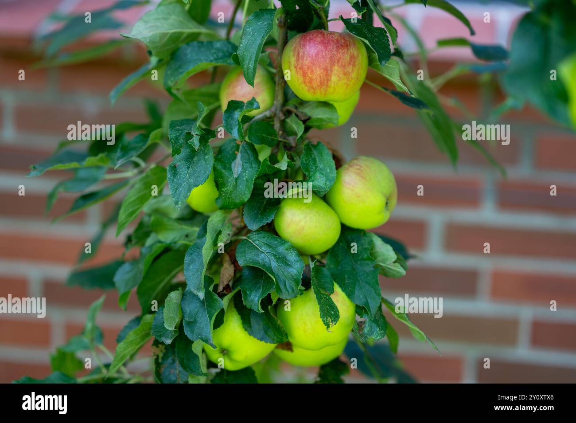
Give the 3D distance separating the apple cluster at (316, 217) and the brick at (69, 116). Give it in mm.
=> Close to 776 millimetres.
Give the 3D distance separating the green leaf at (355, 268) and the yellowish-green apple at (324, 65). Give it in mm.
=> Close to 183 millimetres.
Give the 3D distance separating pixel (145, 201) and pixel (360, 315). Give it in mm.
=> Close to 237 millimetres.
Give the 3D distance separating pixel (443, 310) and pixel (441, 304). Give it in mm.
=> Close to 16 millimetres.
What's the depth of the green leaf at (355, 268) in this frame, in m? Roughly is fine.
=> Around 0.75 metres.
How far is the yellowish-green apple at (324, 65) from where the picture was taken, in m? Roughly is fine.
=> Depth: 0.71 metres.
